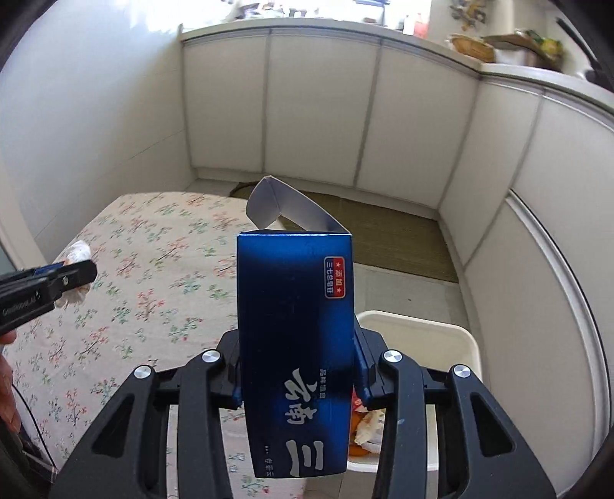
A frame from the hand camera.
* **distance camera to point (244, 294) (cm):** 8.1
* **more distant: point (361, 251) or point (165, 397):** point (361, 251)
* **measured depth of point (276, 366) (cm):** 7.8
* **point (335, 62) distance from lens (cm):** 64.1
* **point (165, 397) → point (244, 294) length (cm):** 4.8
